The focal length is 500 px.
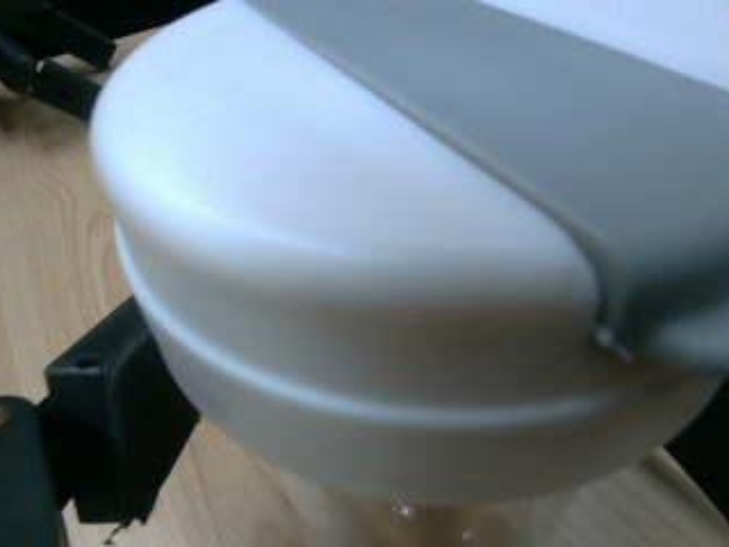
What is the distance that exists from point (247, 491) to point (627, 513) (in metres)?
0.10

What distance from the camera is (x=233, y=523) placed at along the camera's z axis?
13.2 cm

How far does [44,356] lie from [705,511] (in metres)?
0.21

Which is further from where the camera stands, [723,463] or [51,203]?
[51,203]

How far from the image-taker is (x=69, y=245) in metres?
0.22

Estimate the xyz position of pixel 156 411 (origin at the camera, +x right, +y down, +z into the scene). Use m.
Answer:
(-0.031, 0.020, 0.073)

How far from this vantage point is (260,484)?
13.9cm

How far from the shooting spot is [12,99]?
0.35 metres

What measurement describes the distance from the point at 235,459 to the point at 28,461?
0.10 metres

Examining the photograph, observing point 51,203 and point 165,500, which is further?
point 51,203

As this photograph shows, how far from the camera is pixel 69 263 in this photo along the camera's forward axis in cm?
21.4

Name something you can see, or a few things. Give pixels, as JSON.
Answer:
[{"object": "container", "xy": [449, 272]}]

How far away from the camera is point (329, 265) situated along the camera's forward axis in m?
0.04

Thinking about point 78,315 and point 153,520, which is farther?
point 78,315

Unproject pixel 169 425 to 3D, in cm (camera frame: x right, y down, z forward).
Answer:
(-3.0, 2.3, 7.6)

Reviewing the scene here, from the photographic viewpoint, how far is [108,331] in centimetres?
7.1

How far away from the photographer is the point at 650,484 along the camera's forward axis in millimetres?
132
